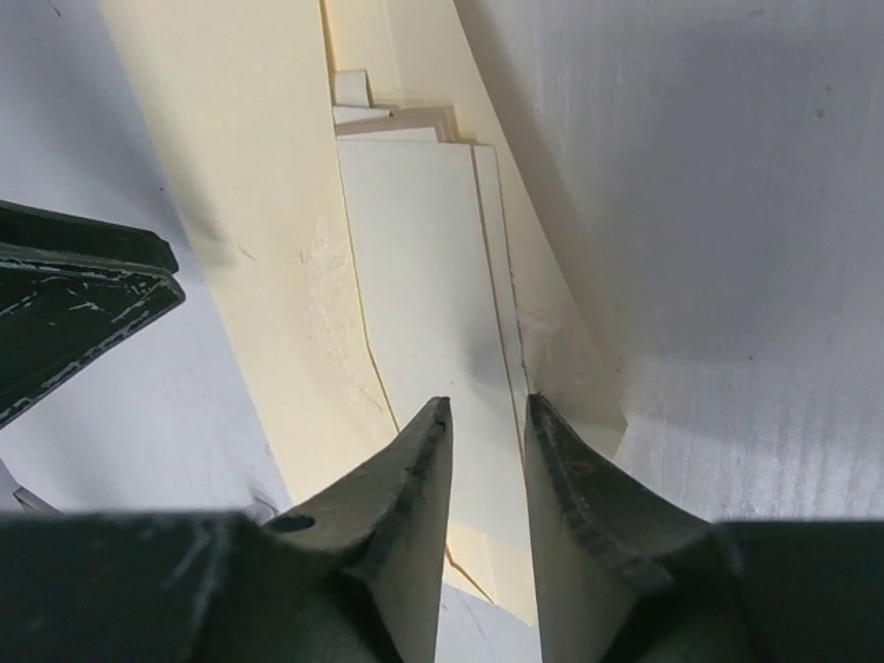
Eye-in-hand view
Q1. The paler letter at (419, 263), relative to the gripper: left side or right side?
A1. Left.

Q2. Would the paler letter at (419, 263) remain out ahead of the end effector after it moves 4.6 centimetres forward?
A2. No.

